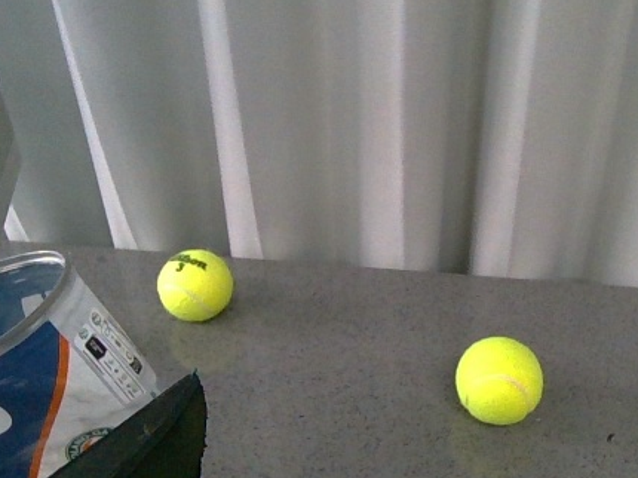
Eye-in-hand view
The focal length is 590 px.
Laterally, the can at pixel column 30, row 374 lies away from the gripper tips by 13.7cm to the left.
